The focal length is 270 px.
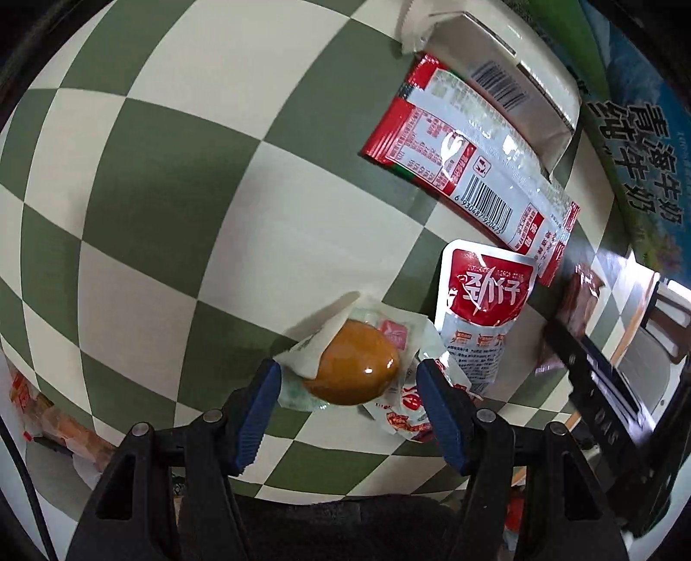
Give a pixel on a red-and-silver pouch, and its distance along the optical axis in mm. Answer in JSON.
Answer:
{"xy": [484, 302], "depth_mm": 125}

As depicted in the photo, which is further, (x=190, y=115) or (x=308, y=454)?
(x=308, y=454)

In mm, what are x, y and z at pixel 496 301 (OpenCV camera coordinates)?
(78, 8, 126)

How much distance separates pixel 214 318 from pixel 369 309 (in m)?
0.071

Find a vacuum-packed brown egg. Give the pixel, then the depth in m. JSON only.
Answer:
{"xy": [352, 367], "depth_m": 0.104}

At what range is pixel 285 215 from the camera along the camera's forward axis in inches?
3.89

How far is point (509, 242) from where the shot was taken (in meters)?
0.116

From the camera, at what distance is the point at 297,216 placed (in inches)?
3.93

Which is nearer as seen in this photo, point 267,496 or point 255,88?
point 255,88

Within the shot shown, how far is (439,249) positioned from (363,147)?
0.184 ft

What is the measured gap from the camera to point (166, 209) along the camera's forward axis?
0.086 metres

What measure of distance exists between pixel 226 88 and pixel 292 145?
39 mm

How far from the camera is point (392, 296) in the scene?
12.1cm

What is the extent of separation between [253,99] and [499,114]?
10.9 cm

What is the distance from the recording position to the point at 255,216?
0.316 ft

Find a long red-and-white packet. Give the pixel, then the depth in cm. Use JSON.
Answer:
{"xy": [467, 160], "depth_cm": 9.8}

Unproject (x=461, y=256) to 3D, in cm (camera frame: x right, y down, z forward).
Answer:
(5.2, -1.4, 11.6)

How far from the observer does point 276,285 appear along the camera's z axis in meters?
0.109

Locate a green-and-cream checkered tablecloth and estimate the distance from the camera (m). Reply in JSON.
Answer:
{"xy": [173, 216], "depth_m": 0.088}

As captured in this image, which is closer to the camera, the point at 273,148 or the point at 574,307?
the point at 273,148

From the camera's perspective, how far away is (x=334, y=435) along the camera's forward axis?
157mm
